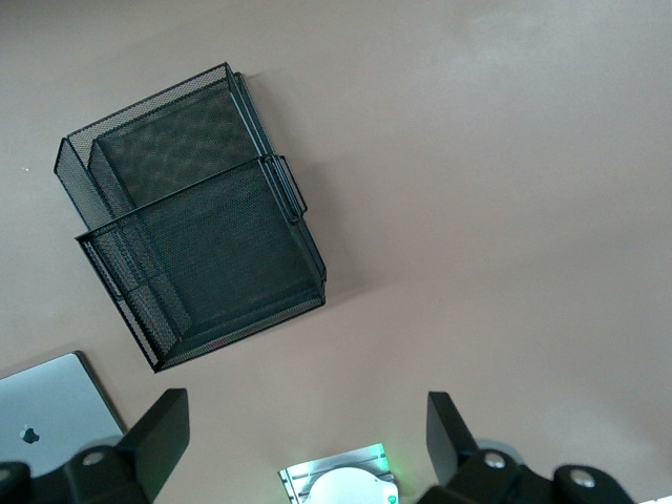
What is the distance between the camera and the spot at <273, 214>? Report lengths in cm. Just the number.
63.0
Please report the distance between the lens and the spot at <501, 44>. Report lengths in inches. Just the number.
23.0
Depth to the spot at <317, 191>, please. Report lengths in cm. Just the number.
63.0
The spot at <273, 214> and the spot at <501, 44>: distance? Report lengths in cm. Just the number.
41.8
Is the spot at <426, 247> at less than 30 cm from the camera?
No
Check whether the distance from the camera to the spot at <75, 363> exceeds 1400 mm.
No
